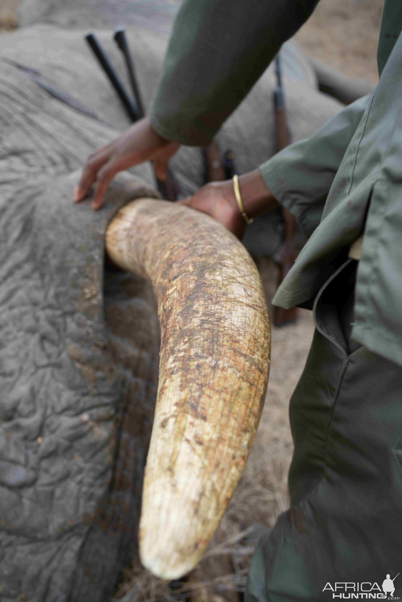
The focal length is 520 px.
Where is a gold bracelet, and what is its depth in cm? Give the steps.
Location: (240, 200)
Endpoints: (233, 176), (248, 223)
Span in the image = √((248 − 233)² + (223 − 176)²) = 49 px
Real span ≈ 6.5 cm
Depth = focal length × real span / span in the image = 520 × 6.5 / 49 = 69.0 cm
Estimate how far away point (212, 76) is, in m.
0.617
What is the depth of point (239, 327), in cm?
44.0
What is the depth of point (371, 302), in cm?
39.8
